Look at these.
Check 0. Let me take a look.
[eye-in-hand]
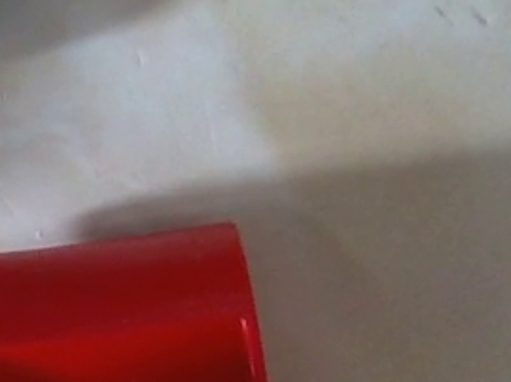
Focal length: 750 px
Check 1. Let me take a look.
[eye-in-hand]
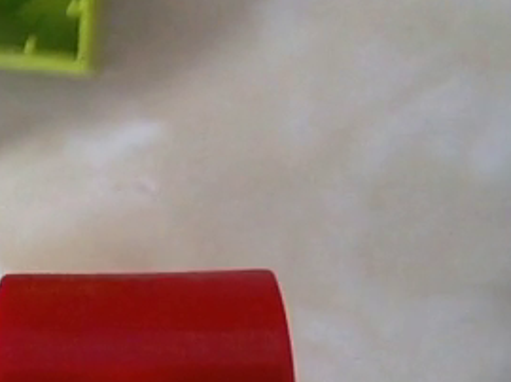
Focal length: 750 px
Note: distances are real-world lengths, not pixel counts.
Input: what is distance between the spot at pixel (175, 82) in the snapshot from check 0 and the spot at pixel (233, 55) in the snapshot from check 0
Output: 0.7 cm.
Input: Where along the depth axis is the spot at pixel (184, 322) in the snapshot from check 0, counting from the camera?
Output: 7.1 cm.
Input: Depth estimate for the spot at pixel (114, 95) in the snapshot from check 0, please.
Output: 8.4 cm.
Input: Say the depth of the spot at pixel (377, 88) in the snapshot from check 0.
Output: 8.8 cm.
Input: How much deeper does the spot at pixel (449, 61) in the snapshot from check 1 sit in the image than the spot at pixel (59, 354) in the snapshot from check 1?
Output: 4.8 cm.
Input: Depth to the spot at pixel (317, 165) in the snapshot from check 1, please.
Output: 12.1 cm.
